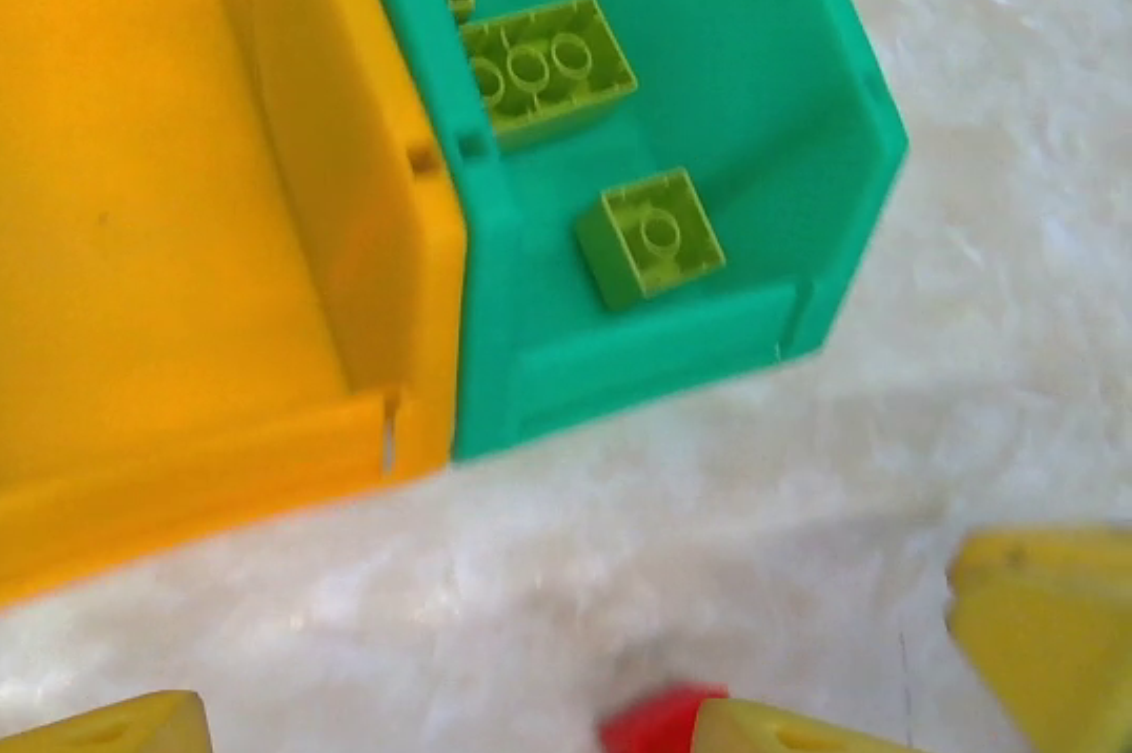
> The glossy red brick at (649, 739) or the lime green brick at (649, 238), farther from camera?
the lime green brick
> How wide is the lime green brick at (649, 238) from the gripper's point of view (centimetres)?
about 3.6cm
